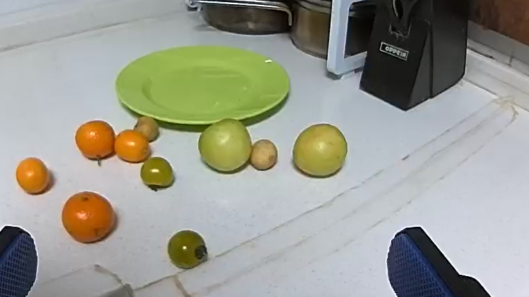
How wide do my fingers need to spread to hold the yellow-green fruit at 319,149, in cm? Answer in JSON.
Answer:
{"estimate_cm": 5.0}
